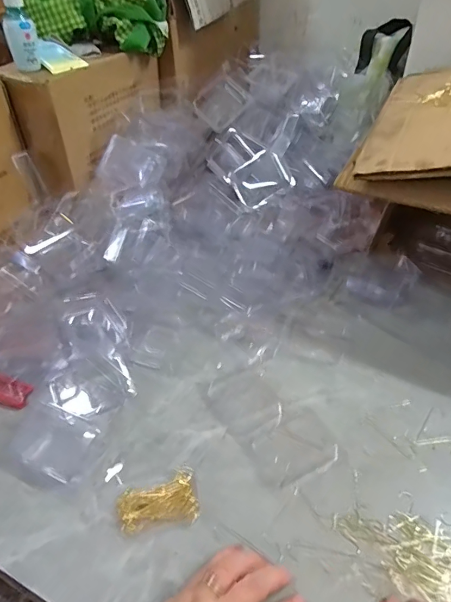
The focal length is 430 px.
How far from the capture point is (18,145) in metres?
0.598

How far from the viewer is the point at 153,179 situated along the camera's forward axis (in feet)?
2.177

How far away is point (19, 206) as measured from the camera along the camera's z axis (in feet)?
2.061

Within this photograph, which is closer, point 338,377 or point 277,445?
point 277,445

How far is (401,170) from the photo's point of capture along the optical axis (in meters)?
0.476

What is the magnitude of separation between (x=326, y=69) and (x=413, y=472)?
29.56 inches

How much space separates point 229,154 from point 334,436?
49.7cm

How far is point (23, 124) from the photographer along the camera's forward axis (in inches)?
22.93

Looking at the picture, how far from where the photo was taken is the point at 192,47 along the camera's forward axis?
0.763 metres

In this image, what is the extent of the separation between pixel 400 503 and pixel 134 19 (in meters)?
0.745

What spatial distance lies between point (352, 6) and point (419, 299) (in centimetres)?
66.0

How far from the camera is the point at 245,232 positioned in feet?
2.256

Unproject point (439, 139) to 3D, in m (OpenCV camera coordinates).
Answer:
(0.257, -0.194, 0.505)

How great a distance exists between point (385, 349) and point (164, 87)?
596 millimetres

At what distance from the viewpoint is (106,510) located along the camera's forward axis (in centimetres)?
40.9

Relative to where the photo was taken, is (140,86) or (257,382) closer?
(257,382)

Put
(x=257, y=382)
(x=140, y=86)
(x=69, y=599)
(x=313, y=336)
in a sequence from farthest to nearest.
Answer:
(x=140, y=86) > (x=313, y=336) > (x=257, y=382) > (x=69, y=599)

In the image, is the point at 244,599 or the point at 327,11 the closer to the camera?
the point at 244,599

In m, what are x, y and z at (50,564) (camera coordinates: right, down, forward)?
(-0.151, 0.227, 0.377)

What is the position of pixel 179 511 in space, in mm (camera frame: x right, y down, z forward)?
(-43, 193, 399)

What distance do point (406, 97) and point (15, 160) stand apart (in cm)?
58.3

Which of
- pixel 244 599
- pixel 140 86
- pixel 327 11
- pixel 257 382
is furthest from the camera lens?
pixel 327 11

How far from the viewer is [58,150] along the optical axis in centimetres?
61.3
